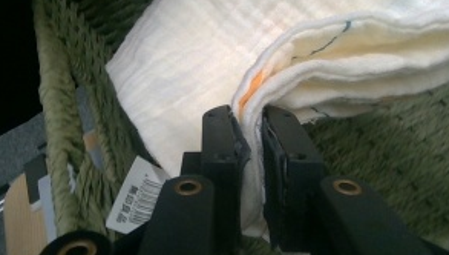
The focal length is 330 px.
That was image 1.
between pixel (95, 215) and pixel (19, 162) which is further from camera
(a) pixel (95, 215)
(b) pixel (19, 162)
(b) pixel (19, 162)
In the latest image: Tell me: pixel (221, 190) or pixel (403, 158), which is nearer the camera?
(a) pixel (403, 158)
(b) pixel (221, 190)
(b) pixel (221, 190)
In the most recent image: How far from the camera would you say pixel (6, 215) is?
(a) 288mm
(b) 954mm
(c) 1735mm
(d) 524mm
(a) 288mm
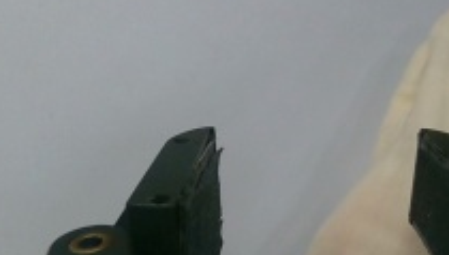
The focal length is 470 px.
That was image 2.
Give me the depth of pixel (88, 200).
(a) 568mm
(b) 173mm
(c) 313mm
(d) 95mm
(b) 173mm
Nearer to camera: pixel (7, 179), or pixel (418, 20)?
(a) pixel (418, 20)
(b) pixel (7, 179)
(b) pixel (7, 179)
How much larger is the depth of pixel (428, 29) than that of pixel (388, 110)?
31mm
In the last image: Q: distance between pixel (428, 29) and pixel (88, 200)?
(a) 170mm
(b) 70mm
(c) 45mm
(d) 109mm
(a) 170mm
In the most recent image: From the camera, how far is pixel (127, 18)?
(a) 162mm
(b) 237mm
(b) 237mm
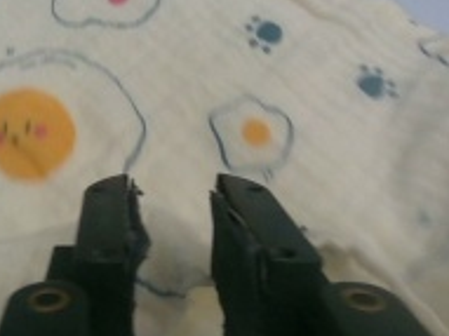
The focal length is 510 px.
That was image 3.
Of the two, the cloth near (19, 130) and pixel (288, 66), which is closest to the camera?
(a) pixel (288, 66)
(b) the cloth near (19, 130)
(b) the cloth near (19, 130)
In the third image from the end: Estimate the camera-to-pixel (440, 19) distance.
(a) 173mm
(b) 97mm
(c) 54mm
(b) 97mm
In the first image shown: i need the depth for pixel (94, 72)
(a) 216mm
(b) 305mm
(a) 216mm
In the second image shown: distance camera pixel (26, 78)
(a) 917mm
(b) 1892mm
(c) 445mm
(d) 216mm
(d) 216mm
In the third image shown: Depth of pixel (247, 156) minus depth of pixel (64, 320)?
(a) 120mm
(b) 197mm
(a) 120mm
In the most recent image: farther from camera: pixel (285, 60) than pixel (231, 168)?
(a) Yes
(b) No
(a) Yes
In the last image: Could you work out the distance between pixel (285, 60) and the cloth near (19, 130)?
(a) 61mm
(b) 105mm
(b) 105mm
